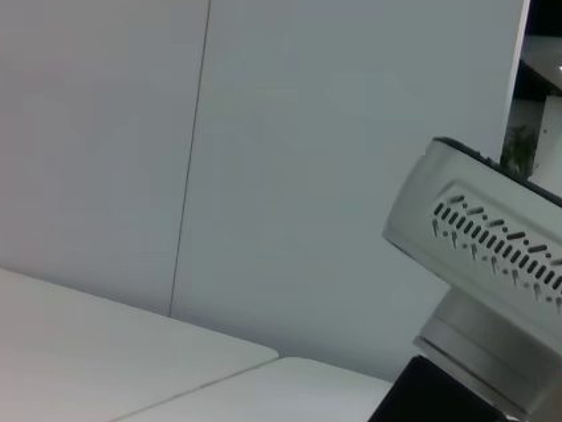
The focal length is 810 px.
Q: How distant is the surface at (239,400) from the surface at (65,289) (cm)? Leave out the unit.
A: 44.0
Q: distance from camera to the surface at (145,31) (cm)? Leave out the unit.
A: 105.6
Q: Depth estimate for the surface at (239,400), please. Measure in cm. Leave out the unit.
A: 76.6
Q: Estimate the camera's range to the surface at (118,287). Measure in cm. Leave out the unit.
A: 109.8
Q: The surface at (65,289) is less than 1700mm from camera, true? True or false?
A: true
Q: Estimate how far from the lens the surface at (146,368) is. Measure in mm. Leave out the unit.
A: 825
